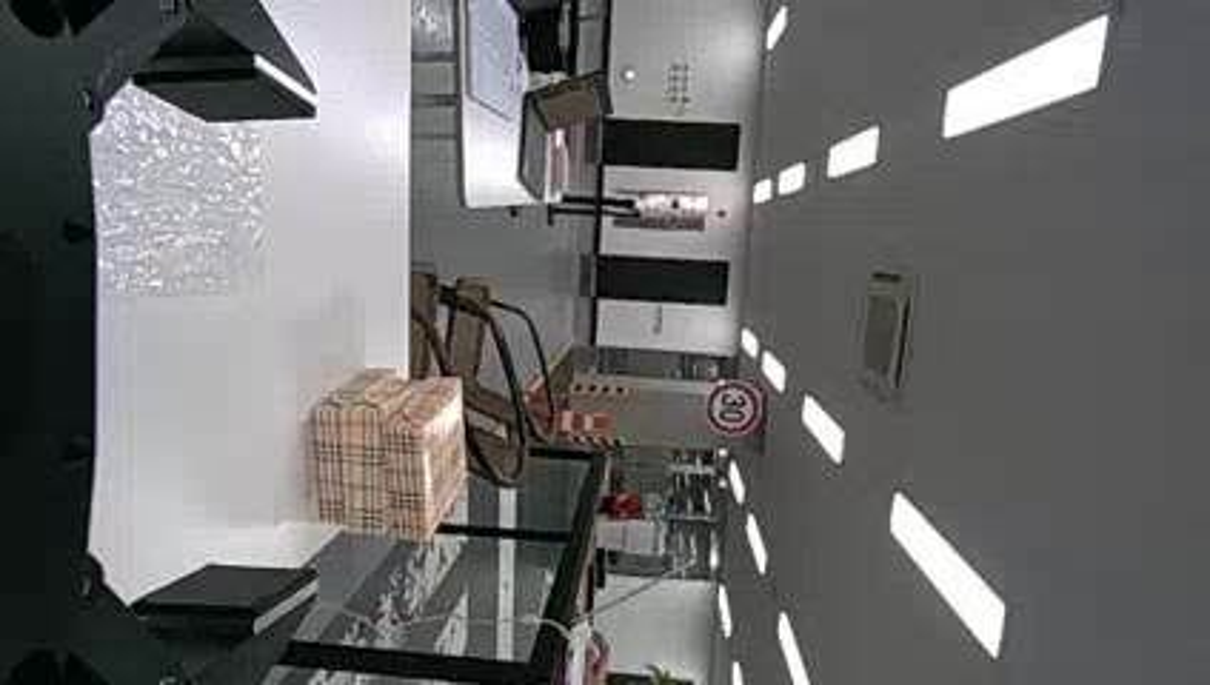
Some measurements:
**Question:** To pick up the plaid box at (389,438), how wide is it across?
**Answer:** About 124 mm.

